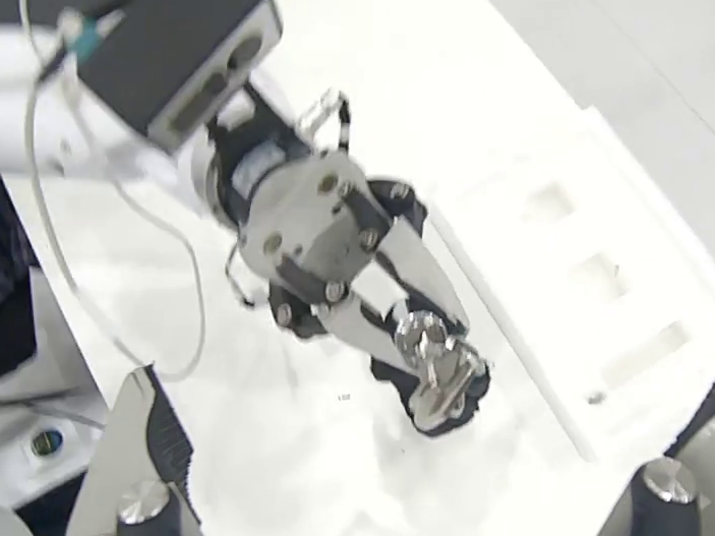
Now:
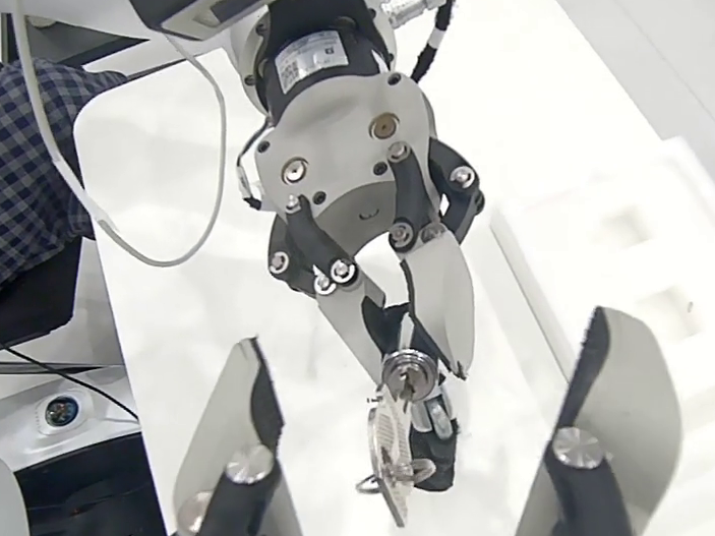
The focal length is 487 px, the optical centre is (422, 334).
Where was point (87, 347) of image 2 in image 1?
[55, 369]
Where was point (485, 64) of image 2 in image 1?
[401, 50]
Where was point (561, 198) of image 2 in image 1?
[489, 182]
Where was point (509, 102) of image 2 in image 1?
[429, 87]
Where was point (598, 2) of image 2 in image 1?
out of view
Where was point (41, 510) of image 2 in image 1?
out of view
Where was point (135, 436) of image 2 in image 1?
hidden
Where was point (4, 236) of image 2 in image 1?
out of view
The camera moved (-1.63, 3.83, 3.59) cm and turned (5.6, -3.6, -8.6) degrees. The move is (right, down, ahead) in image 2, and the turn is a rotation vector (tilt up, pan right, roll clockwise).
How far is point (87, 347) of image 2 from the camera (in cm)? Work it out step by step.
Match in image 1: (55, 369)
Lens distortion: too large to triangulate
Depth ≈ 113.5 cm
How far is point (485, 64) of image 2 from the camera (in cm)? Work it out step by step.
Match in image 1: (401, 50)
Lens distortion: small
Without the rotation = (401, 50) rotated by (-5.6, 3.6, 8.6) degrees = (469, 112)
Parallax in y = 112 − 64 = 48 px
Pixels from centre = 112 − 334 = -222 px
Depth = (focal length × move down − pixels from centre × move ahead) / parallax = (487 × 3.83 − (-222) × 3.59) / 48 = (1865.21 − (-796.98)) / 48 = 2662.19 / 48 = 55.5 cm
